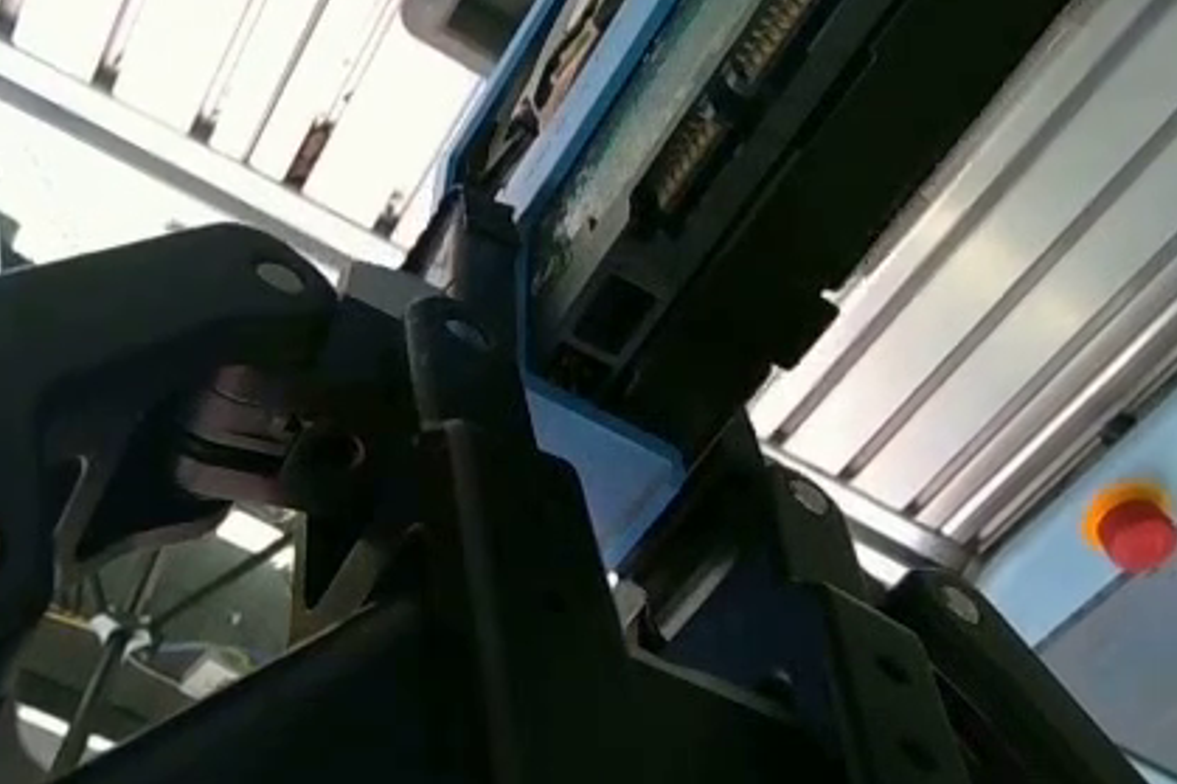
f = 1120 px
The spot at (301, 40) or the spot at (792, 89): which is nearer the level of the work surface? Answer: the spot at (301, 40)
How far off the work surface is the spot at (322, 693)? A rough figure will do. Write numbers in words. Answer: thirty-seven centimetres
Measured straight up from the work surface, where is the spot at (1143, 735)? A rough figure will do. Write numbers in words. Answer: three centimetres
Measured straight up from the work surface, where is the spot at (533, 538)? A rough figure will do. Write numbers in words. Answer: thirty-five centimetres
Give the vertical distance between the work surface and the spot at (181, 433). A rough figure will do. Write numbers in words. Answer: thirty-three centimetres
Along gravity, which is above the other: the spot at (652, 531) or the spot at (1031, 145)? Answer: the spot at (652, 531)
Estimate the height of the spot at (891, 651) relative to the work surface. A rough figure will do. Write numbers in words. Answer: thirty-five centimetres
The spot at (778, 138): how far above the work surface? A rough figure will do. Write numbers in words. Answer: thirty centimetres
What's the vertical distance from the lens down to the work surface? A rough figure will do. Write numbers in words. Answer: forty-two centimetres
